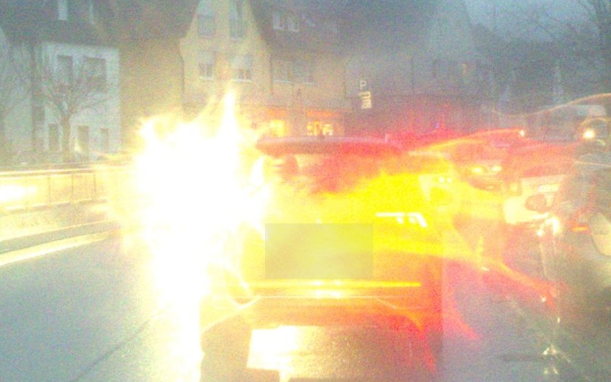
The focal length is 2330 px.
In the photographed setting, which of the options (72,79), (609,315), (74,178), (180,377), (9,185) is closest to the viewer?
(180,377)

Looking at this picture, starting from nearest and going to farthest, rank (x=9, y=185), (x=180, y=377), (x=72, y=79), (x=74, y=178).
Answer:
(x=180, y=377) < (x=9, y=185) < (x=74, y=178) < (x=72, y=79)

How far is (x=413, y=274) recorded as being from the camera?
16.3 meters

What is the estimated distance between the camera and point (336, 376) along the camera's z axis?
15995mm

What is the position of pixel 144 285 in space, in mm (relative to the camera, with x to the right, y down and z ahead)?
(-1127, 658, 16285)

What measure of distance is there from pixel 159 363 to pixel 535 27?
9.37 m

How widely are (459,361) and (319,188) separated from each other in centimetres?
167

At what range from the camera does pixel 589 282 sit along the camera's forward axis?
18.7 meters

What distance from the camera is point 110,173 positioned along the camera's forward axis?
4422 centimetres

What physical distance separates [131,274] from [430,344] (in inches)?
83.9

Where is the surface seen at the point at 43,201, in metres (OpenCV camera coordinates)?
(-4.29, 0.18, 38.32)

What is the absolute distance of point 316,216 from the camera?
1632 cm

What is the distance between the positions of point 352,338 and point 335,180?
1097mm

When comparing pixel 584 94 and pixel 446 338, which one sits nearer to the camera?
pixel 446 338

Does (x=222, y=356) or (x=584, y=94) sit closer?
(x=222, y=356)

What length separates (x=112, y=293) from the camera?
16.2 metres

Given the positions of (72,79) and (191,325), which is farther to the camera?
(72,79)

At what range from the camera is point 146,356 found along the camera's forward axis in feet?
54.7

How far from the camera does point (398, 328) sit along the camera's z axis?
16257 millimetres

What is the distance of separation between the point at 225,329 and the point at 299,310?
529mm

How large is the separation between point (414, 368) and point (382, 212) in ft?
3.63

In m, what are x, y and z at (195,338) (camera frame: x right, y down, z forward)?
(-0.76, 1.02, 16.27)

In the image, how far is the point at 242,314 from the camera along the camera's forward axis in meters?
16.3
